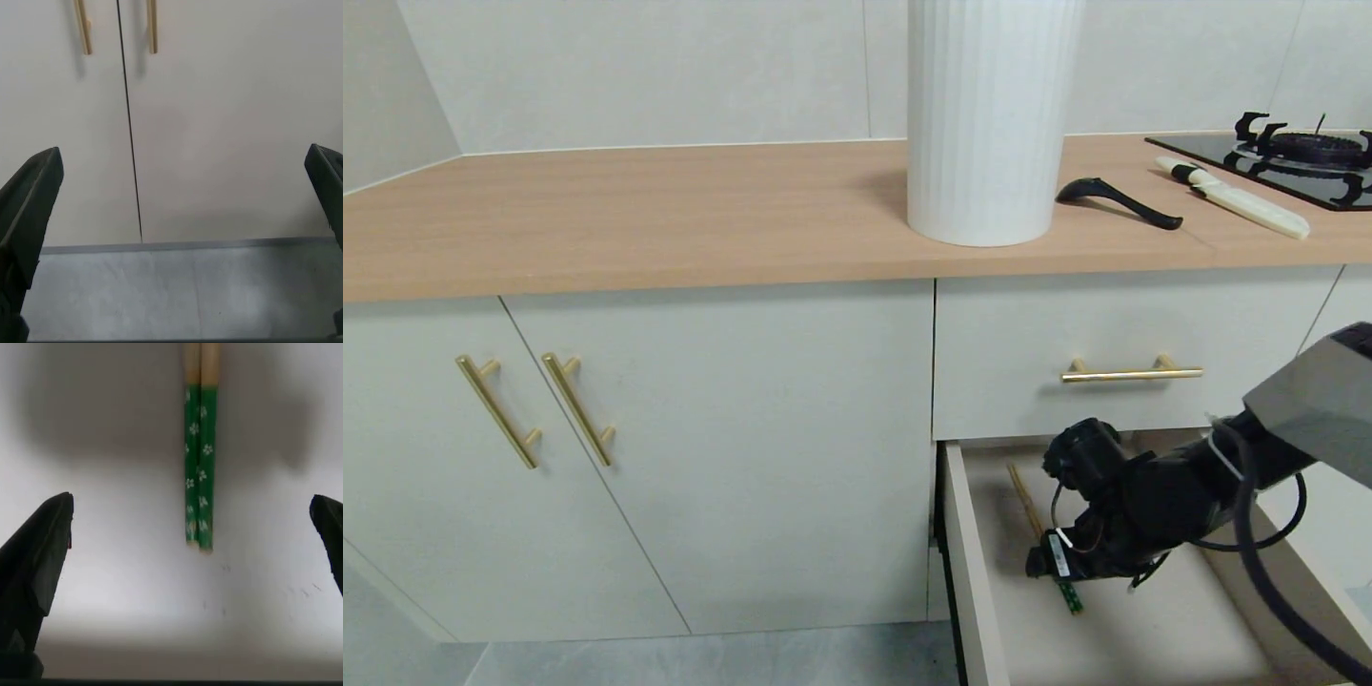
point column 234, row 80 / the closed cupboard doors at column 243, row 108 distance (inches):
2
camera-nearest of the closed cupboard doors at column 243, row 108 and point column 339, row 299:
closed cupboard doors at column 243, row 108
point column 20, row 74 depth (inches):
16
